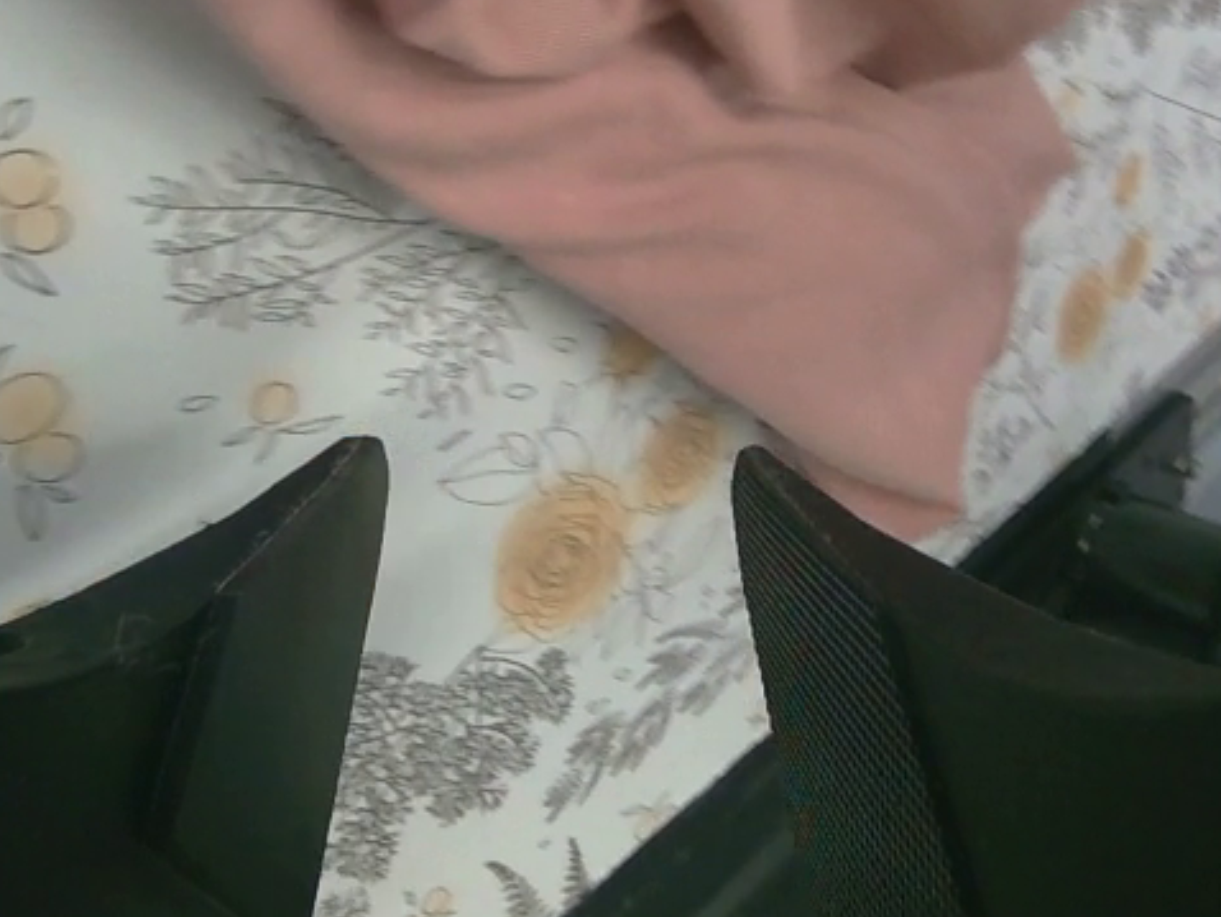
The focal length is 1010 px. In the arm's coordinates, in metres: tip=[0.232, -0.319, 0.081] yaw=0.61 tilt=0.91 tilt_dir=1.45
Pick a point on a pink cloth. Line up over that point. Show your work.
Pink cloth: at (673, 3)
Going straight down, the gripper lands at: (344, 379)
Error right in the picture ≈ 0.045 m
Error up in the picture ≈ 0.069 m
Picture right, in the arm's axes = (cos(yaw), sin(yaw)) = (cos(0.61), sin(0.61)) = (0.820, 0.573)
Picture up, in the arm's axes = (-sin(yaw), cos(yaw)) = (-0.573, 0.820)
Move = error right × picture right + error up × picture up = 0.045 × (0.820, 0.573) + 0.069 × (-0.573, 0.820) = (-0.003, 0.082) m
New position = tip + move = (0.232, -0.319) + (-0.003, 0.082) = (0.229, -0.237) m
Distance to move = √((-0.003)² + 0.082²) = 0.082 m
Lined up already (within 0.02 m)? 0.082 ≥ 0.02, so no
